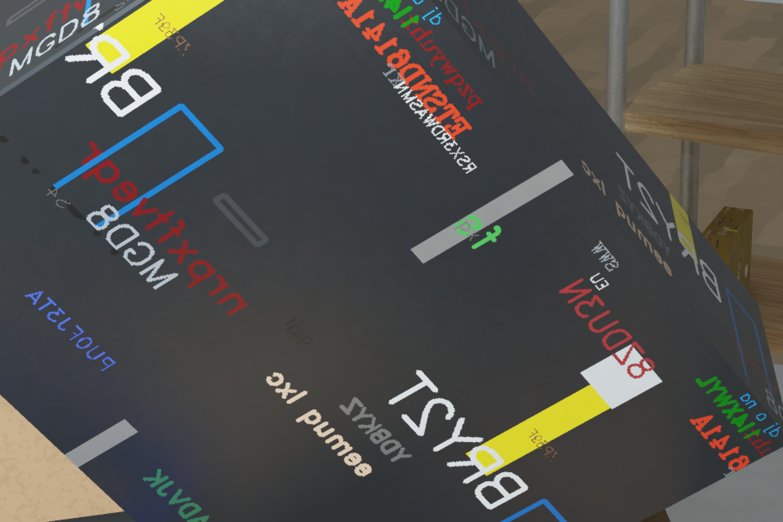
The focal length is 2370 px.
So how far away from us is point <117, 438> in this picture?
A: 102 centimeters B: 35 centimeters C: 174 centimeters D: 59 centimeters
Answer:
D
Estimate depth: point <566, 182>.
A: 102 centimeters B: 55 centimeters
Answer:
B
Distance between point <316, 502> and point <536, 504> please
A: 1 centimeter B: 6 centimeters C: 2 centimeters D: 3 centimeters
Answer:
B
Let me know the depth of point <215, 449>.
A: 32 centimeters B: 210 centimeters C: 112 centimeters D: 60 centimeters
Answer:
D
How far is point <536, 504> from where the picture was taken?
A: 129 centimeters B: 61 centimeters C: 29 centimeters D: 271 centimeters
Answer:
B
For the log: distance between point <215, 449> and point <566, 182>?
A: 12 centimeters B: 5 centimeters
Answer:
A
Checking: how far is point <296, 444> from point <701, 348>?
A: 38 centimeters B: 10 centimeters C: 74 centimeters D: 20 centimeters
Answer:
B
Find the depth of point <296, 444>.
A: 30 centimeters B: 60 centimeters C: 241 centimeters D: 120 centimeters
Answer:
B
